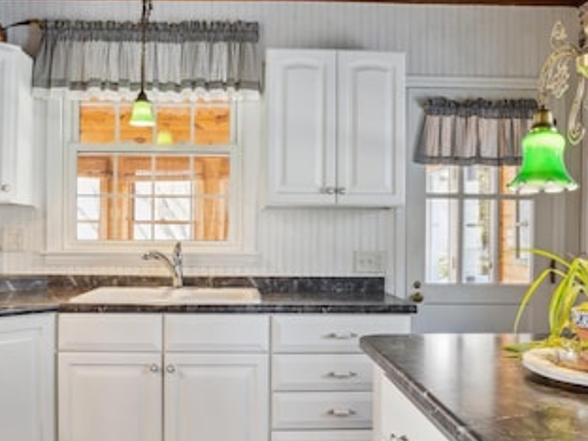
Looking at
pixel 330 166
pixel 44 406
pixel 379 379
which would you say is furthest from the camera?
pixel 330 166

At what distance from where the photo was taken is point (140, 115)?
8.80 ft

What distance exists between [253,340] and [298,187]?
796mm

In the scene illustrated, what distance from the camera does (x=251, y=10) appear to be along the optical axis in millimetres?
3265

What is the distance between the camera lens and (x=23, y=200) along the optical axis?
291 cm

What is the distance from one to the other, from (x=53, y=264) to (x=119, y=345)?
0.84 meters

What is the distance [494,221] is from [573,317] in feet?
7.12

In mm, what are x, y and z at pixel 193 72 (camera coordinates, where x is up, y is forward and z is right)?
(749, 3113, -519)

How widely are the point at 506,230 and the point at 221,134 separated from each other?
1.63 m

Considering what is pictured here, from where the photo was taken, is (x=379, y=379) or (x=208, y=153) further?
(x=208, y=153)

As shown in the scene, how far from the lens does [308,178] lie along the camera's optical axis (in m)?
2.99

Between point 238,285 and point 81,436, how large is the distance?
1.08 metres

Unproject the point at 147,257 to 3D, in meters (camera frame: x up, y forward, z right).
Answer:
(-0.19, 3.03, -0.74)

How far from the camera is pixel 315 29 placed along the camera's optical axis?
10.8 ft

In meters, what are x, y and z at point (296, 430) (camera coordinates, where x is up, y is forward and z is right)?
(-0.92, 2.63, 0.01)

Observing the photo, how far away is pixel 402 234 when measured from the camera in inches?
131

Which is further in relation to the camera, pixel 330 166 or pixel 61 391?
pixel 330 166

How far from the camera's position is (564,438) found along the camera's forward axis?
3.08 feet

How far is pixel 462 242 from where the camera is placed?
3383mm

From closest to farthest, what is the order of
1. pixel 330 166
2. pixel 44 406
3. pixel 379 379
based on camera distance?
pixel 379 379 < pixel 44 406 < pixel 330 166

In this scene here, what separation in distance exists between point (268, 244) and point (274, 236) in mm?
50

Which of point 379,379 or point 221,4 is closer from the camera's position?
point 379,379

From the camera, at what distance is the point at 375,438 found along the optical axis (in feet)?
5.59
